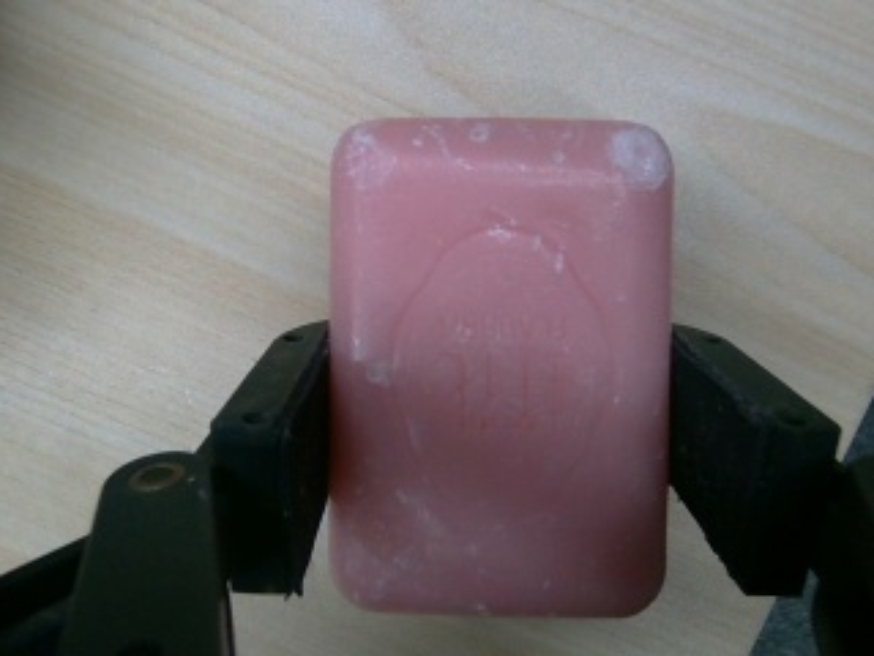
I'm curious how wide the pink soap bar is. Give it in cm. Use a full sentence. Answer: The pink soap bar is roughly 4.5 centimeters across.
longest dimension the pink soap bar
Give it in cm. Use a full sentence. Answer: Tip to tip, the pink soap bar measures about 6.5 centimeters.
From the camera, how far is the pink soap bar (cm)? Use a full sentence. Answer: Looking through the camera, the pink soap bar is about 7.5 centimeters away.
